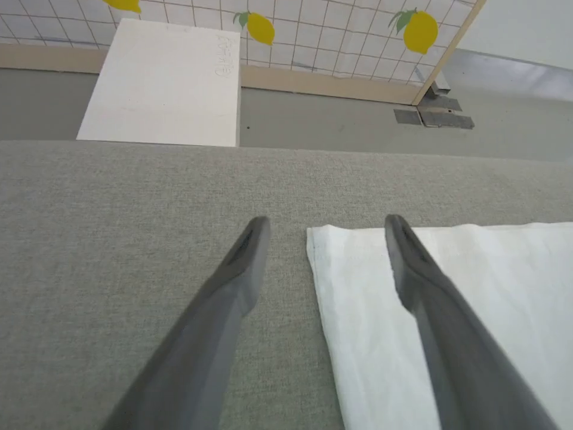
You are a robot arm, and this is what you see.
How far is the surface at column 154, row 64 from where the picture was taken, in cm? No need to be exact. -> 52 cm.
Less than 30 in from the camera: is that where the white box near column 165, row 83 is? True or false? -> True.
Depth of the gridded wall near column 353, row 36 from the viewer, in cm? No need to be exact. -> 59 cm.
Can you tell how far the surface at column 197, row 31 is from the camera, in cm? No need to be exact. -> 57 cm.
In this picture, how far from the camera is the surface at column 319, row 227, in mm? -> 180 mm.
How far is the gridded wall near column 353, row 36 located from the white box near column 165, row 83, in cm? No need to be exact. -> 39 cm.
